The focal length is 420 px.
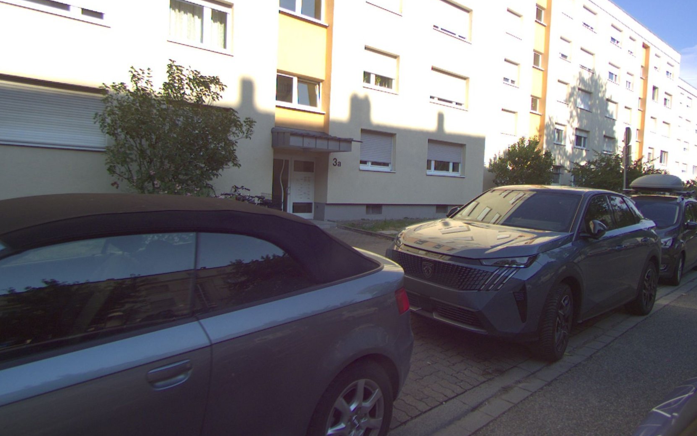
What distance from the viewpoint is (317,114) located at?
13.5 m

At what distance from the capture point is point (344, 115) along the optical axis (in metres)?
13.8

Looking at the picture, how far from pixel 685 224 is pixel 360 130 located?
8.99m

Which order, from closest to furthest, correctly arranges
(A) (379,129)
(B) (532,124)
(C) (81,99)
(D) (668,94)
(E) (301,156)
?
1. (C) (81,99)
2. (E) (301,156)
3. (A) (379,129)
4. (B) (532,124)
5. (D) (668,94)

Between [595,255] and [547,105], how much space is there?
26.1 m

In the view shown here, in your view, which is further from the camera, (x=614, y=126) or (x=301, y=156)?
(x=614, y=126)

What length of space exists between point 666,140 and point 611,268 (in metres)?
47.5

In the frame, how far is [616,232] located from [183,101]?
7.96m

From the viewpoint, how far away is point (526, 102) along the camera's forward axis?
83.8ft

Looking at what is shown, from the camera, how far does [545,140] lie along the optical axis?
90.0 ft

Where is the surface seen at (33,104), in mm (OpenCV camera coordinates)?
(-6829, -2367, 8696)

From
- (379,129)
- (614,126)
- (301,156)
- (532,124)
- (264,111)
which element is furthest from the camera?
(614,126)

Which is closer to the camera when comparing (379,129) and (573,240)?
(573,240)

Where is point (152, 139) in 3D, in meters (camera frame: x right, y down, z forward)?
(-4.22, -1.62, 8.75)

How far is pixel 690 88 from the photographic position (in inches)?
2142

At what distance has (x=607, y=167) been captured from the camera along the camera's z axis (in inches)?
1087

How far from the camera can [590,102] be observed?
31.3 metres

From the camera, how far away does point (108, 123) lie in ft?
26.2

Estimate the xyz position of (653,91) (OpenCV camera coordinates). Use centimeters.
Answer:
(2752, -1104, 3871)

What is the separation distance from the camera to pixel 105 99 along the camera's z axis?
8.03 m

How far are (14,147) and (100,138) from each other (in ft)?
5.48

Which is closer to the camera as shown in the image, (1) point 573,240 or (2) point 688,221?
(1) point 573,240

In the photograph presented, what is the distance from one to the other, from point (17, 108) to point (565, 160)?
1186 inches
